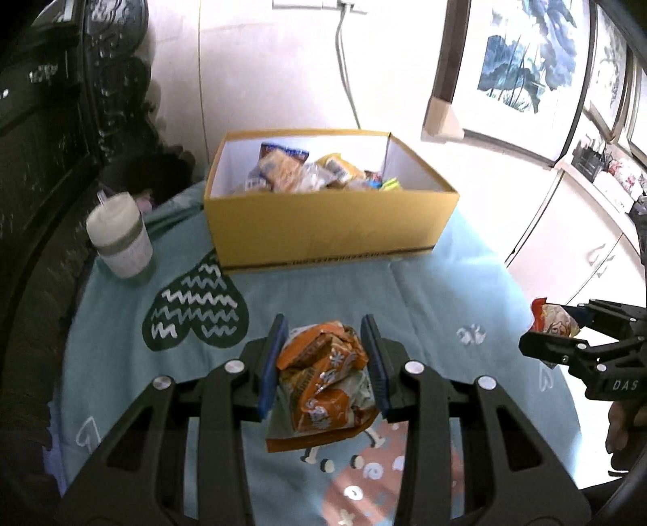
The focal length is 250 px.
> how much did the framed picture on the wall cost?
can't tell from the photo
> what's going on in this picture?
a black gripper is around a wrapped snack over a cloth-covered surface, with an open box of packets behind it, a cup off to the left and another gripper holding a packet on the right.
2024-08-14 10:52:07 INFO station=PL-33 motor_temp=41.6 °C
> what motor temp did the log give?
the log gives a motor temp of 41.6 °c.
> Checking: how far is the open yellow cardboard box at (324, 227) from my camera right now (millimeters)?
Depth: 294 millimeters.
